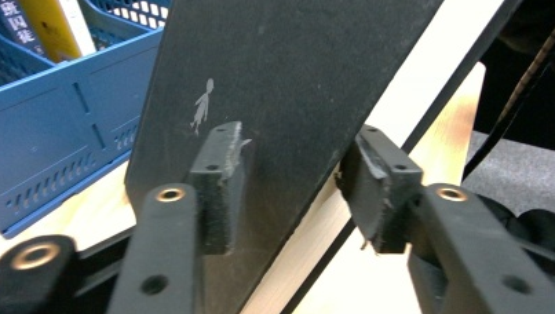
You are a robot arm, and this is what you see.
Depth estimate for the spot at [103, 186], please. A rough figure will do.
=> around 24 cm
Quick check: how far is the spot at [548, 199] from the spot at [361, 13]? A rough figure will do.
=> around 146 cm
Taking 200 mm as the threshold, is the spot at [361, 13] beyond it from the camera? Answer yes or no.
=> no
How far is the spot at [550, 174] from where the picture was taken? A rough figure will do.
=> around 124 cm
